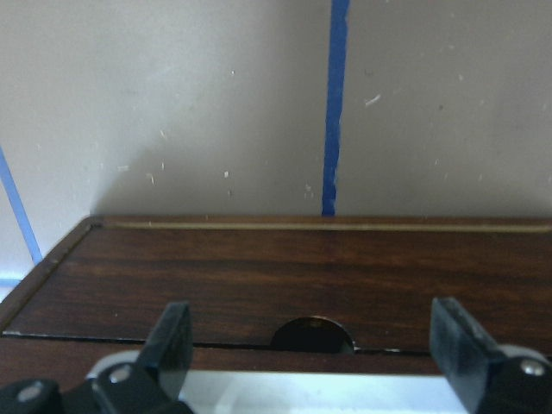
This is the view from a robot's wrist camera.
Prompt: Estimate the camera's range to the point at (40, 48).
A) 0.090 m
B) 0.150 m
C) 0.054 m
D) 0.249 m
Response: D

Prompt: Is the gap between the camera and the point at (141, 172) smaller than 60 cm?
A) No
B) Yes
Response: B

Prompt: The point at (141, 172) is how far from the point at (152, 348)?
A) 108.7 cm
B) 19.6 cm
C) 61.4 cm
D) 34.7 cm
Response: B

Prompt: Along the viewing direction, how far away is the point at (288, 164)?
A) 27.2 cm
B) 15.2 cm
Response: A

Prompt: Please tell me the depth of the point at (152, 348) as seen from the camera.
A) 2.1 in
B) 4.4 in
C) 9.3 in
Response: B

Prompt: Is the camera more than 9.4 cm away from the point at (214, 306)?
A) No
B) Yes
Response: B

